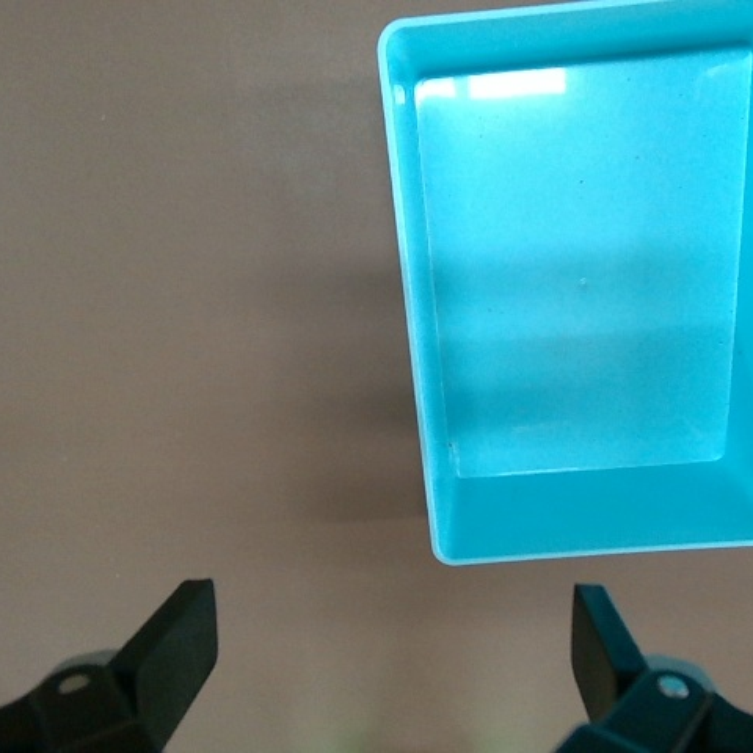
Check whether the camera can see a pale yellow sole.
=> no
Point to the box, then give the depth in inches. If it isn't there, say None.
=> (x=611, y=538), 15.6 in
